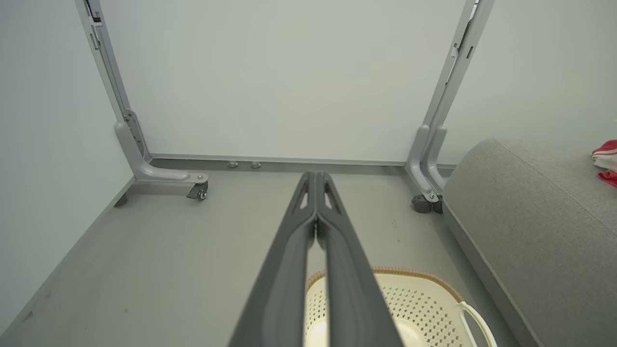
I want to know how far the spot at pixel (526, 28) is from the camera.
65.4 centimetres
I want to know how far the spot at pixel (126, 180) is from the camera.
65.9 centimetres
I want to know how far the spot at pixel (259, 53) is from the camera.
65.1 centimetres
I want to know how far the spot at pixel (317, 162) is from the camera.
87.4 centimetres
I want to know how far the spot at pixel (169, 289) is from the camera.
52.4 centimetres
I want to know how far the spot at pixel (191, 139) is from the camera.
78.3 centimetres
